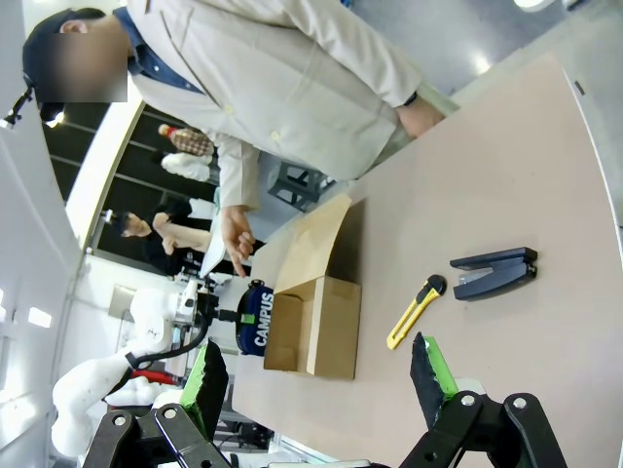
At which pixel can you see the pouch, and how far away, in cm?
[255,318], 98.0 cm

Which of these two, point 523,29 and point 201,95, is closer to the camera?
point 201,95

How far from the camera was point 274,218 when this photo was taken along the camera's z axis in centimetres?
416.3

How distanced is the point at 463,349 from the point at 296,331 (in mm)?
493

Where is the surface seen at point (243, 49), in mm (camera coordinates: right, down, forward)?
(-133, -380, 618)

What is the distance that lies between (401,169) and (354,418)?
47.7 centimetres

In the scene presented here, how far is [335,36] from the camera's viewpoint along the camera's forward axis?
1.957ft

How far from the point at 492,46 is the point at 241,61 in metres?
1.807

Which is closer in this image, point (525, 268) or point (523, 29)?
point (525, 268)

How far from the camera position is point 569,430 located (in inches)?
10.28

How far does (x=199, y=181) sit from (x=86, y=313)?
323.9 centimetres

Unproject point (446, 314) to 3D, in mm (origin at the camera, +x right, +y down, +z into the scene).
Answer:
(193, 103, 477)

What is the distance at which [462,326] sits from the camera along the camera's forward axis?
1.456 ft

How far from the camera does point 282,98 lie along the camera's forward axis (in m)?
0.710

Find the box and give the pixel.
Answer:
[313, 325]

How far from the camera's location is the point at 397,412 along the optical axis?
0.499 metres

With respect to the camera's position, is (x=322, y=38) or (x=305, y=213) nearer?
(x=322, y=38)

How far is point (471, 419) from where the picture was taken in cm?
10.2

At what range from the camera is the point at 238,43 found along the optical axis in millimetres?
608
